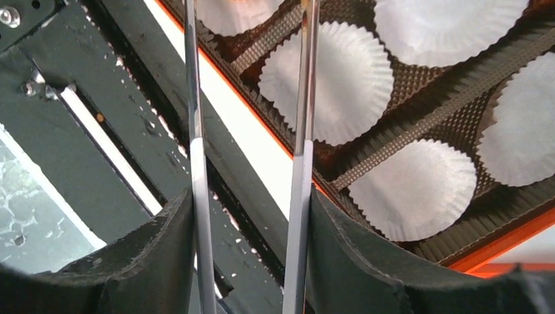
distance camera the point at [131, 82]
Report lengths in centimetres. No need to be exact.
27 cm

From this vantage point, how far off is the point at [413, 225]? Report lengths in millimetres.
302 mm

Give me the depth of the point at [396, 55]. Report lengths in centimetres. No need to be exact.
25 cm

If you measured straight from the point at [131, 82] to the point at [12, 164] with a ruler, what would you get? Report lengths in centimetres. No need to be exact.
13 cm

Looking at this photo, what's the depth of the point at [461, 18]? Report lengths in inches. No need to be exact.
10 in

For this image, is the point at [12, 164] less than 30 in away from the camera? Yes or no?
Yes

